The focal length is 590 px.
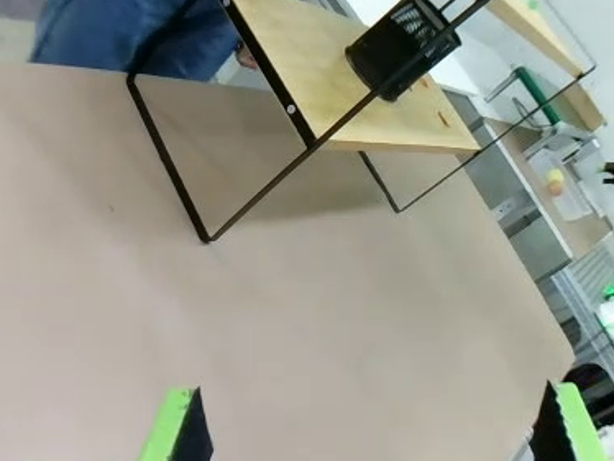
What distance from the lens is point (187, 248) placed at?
1.849ft

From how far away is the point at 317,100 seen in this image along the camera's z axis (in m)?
0.53

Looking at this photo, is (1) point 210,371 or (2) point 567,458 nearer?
(2) point 567,458

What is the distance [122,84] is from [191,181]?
0.14 m

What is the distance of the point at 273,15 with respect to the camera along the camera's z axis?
1.861ft

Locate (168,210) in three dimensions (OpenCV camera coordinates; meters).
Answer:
(-0.138, -0.020, 0.576)

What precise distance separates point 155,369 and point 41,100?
0.29 m

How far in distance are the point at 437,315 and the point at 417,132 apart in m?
0.29

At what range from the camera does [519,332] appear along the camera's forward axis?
995 millimetres

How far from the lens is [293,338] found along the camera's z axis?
1.931 feet

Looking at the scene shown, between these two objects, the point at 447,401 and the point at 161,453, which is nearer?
the point at 161,453

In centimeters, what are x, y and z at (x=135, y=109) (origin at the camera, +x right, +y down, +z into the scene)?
(-19.1, -13.5, 63.0)

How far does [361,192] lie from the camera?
886mm

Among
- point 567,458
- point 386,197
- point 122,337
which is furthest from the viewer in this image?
point 386,197

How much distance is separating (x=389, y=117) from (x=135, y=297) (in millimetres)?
332

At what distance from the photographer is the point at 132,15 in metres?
0.74

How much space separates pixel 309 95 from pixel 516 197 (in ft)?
6.23

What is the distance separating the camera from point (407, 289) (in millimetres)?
807

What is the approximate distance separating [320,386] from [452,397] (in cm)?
23.5

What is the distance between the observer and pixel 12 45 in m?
1.76

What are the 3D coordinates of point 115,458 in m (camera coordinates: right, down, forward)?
(-0.138, 0.160, 0.386)

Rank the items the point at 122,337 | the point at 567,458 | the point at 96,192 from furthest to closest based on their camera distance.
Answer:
the point at 96,192 > the point at 122,337 > the point at 567,458

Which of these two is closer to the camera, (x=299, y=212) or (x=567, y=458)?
(x=567, y=458)
